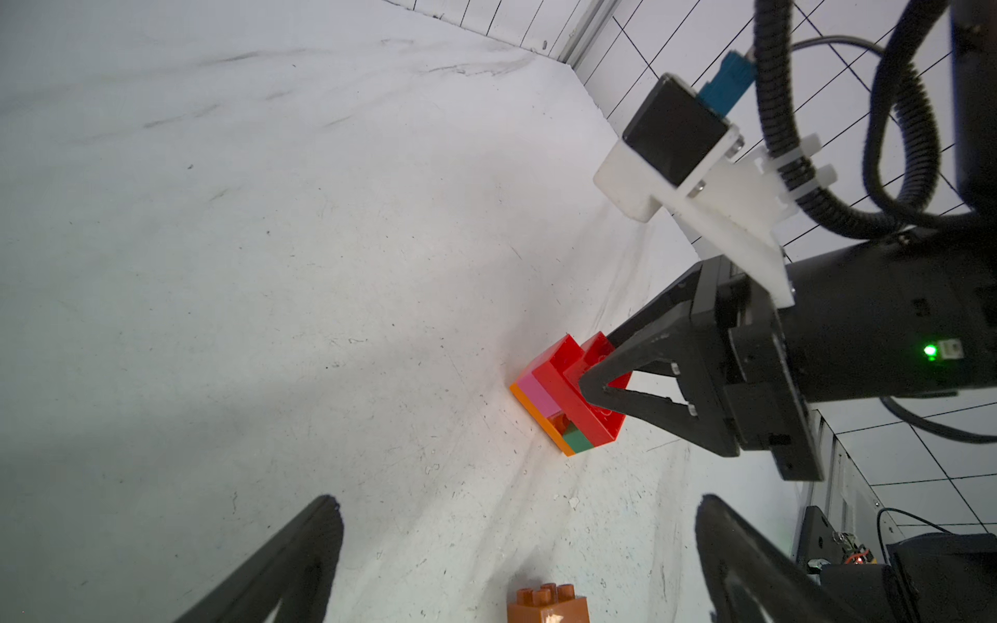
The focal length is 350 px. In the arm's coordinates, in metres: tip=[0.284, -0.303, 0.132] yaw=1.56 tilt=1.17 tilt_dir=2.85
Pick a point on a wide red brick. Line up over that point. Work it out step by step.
Wide red brick: pixel (561, 389)
Spot straight below the gripper: (391, 541)
Gap right in the picture ≈ 0.078 m
Gap up in the picture ≈ 0.078 m
Picture right, in the arm's axes = (cos(yaw), sin(yaw)) = (cos(1.56), sin(1.56)) = (0.011, 1.000)
Picture up, in the arm's axes = (-sin(yaw), cos(yaw)) = (-1.000, 0.011)
Move = gap right · picture right + gap up · picture up = 0.078 · (0.011, 1.000) + 0.078 · (-1.000, 0.011) = (-0.077, 0.079) m
Target = tip + move = (0.284, -0.303) + (-0.077, 0.079) = (0.207, -0.224) m
Distance to move = √((-0.077)² + 0.079²) = 0.110 m
Already lined up (within 0.02 m)? 0.110 ≥ 0.02, so no
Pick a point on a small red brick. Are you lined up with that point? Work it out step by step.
Small red brick: pixel (593, 350)
Spot straight below the gripper: (391, 541)
Gap right in the picture ≈ 0.084 m
Gap up in the picture ≈ 0.093 m
Picture right, in the arm's axes = (cos(yaw), sin(yaw)) = (cos(1.56), sin(1.56)) = (0.011, 1.000)
Picture up, in the arm's axes = (-sin(yaw), cos(yaw)) = (-1.000, 0.011)
Move = gap right · picture right + gap up · picture up = 0.084 · (0.011, 1.000) + 0.093 · (-1.000, 0.011) = (-0.092, 0.085) m
Target = tip + move = (0.284, -0.303) + (-0.092, 0.085) = (0.192, -0.218) m
Distance to move = √((-0.092)² + 0.085²) = 0.125 m
Lined up (within 0.02 m)? 0.125 ≥ 0.02, so no
